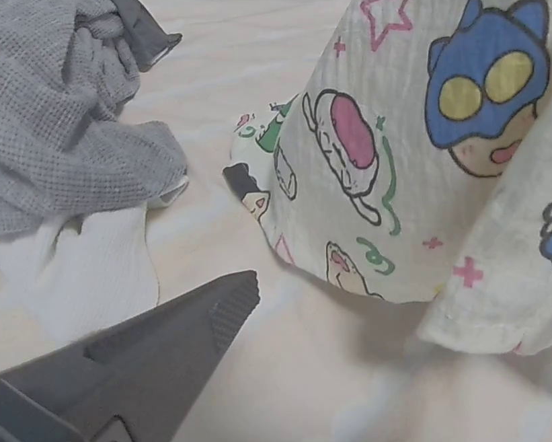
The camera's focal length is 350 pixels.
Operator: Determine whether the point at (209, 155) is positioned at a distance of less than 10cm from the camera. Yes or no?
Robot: No.
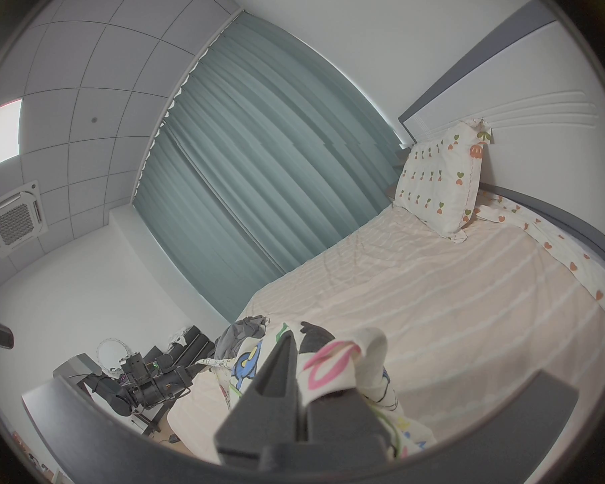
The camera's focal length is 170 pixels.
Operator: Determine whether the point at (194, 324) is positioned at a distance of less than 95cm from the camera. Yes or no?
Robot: No.
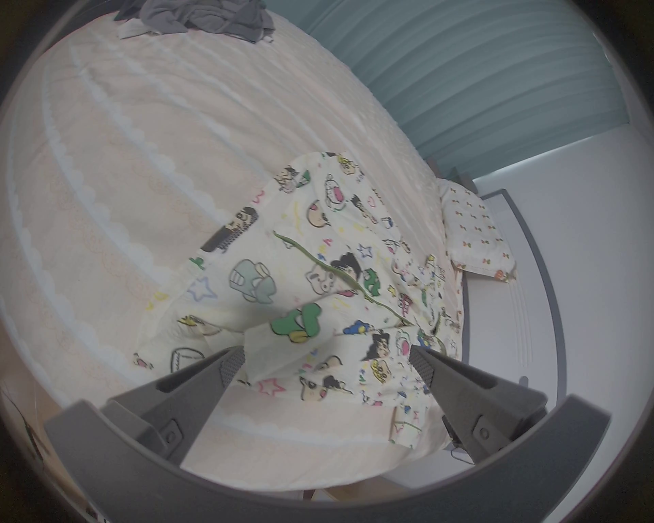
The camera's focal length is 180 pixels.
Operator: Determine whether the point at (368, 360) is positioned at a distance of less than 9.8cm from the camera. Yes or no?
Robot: No.
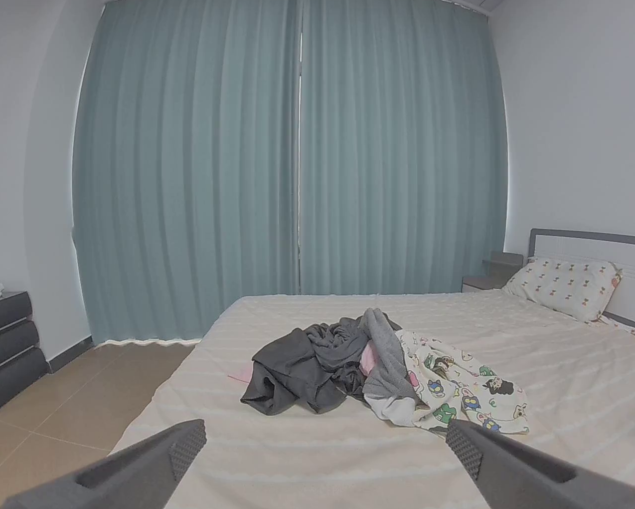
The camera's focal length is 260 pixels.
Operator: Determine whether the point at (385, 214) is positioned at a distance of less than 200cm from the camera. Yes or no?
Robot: Yes.
